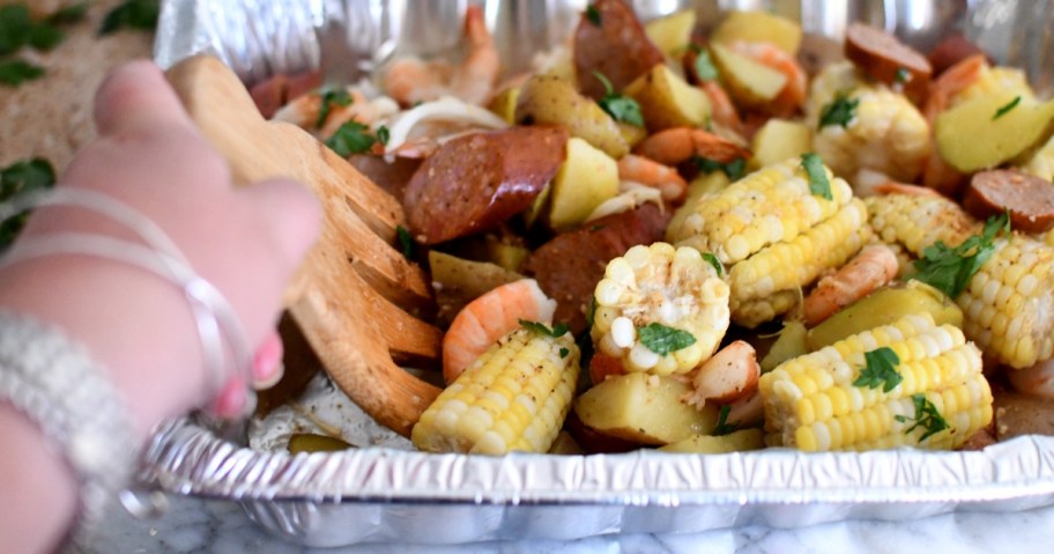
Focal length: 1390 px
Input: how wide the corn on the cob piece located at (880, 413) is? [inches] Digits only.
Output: 1.6
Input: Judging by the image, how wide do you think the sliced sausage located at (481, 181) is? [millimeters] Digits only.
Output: 36
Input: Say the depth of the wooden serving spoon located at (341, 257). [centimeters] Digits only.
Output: 47.9
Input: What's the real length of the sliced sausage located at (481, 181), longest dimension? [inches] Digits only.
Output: 2.7
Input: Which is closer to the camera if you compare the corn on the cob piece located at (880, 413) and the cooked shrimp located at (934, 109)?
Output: corn on the cob piece
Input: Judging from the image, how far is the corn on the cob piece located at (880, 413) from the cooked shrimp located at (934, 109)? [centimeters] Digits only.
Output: 22.9
